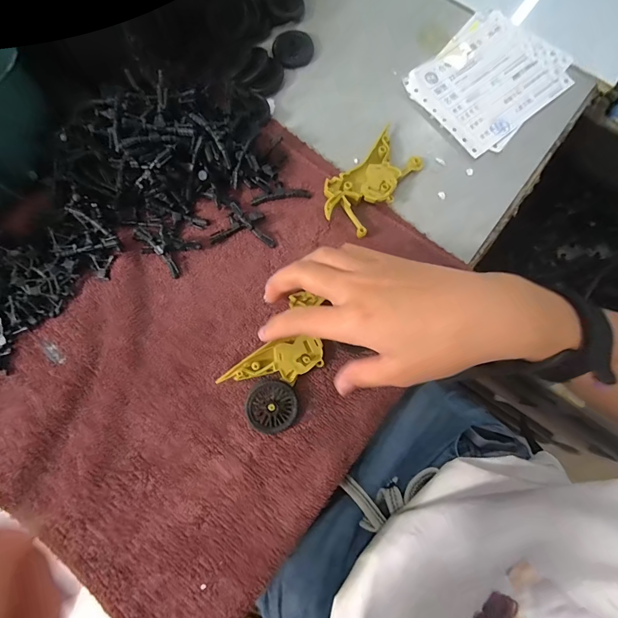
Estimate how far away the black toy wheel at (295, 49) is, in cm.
32.4
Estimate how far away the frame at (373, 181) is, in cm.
28.4
